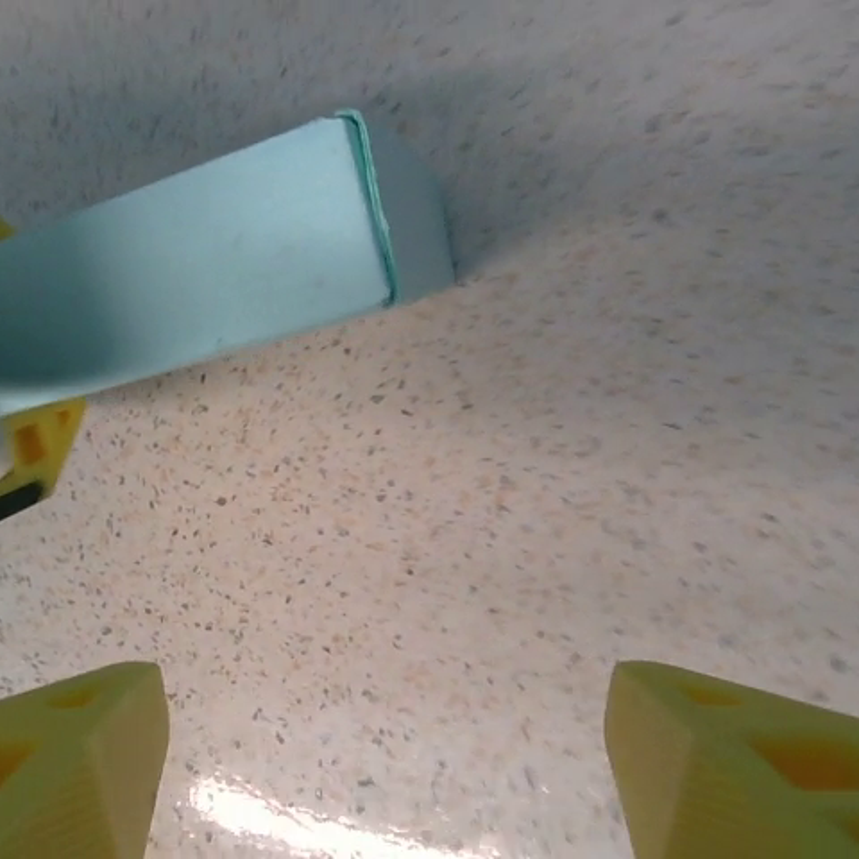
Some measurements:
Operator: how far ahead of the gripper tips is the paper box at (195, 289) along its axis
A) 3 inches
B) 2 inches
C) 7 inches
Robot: A
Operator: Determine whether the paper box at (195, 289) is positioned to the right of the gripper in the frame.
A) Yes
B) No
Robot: B
